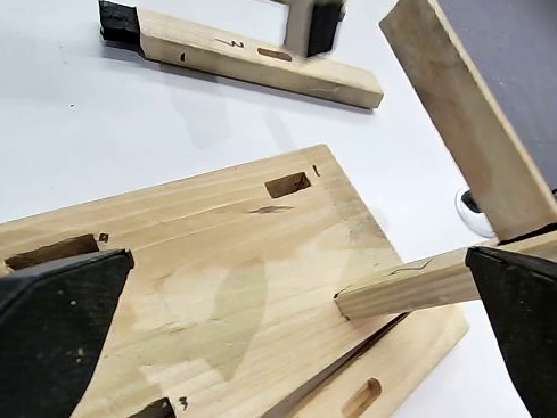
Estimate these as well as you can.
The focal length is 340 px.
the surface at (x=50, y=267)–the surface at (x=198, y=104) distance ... 0.225m
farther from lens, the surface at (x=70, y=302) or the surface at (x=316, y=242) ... the surface at (x=316, y=242)
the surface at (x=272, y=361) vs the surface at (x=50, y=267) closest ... the surface at (x=50, y=267)
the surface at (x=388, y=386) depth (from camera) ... 0.190m
